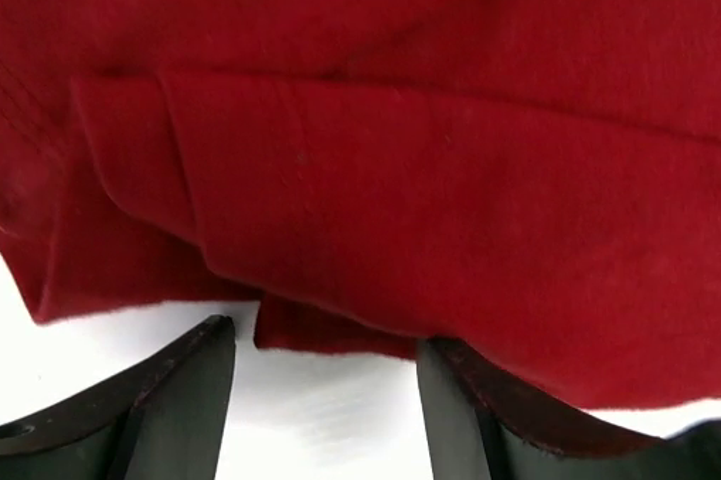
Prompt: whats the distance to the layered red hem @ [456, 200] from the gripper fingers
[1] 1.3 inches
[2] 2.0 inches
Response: 2

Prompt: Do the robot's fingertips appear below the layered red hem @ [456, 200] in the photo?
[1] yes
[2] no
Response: 1

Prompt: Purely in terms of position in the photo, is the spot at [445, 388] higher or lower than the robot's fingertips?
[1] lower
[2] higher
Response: 1

